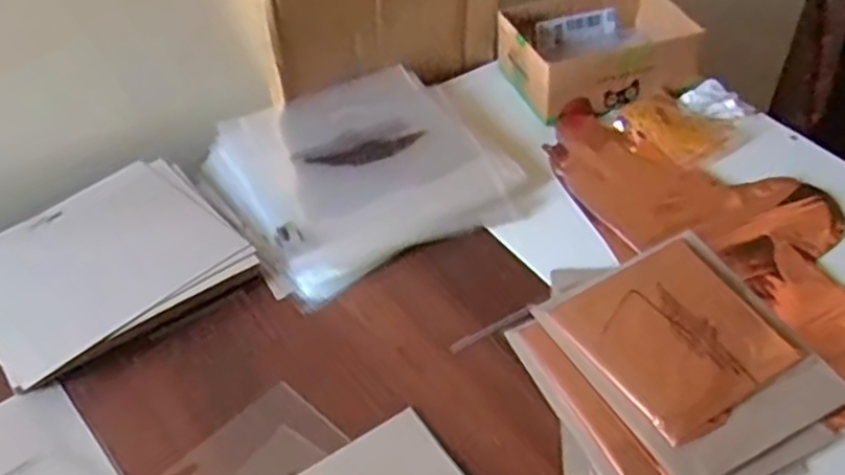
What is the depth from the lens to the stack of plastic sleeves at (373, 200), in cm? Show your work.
Edge pixels: (269, 285), (524, 169)
Actual span parallel to the image plane ≈ 26.1 cm
Span in pixels = √((524 − 269)² + (285 − 169)²) = 280 px
Focal length ≈ 720 px
Depth = focal length × actual span ÷ span in pixels = 720 × 26.1 ÷ 280 = 67.1 cm
